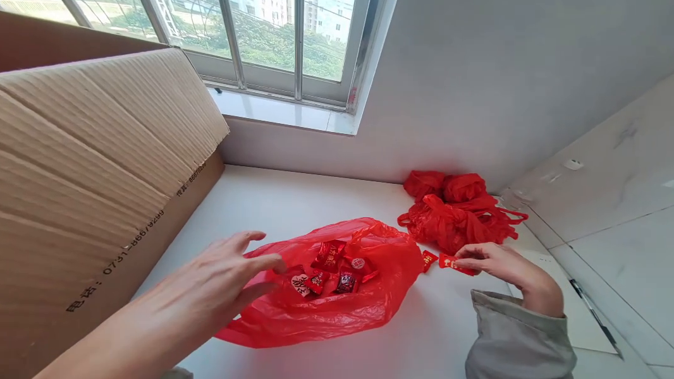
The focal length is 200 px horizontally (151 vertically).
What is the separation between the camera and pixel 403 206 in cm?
53.6

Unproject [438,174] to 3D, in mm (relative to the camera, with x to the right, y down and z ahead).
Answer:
(267, -51, 493)

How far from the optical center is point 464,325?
32.6 centimetres

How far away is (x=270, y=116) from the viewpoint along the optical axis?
576mm

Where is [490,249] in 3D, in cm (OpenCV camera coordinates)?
(22.4, 11.7, 26.1)

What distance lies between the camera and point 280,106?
54.2 cm

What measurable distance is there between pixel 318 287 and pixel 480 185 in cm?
46.2

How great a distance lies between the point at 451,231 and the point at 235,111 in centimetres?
65.3

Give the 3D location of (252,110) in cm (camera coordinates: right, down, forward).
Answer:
(-21.7, -27.5, 56.7)

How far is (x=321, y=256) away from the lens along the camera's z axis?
0.343 m

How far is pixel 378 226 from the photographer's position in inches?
9.37

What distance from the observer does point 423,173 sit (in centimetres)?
49.2

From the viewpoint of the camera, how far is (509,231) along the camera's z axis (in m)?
0.396

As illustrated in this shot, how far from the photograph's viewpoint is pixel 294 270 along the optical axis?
32.8cm
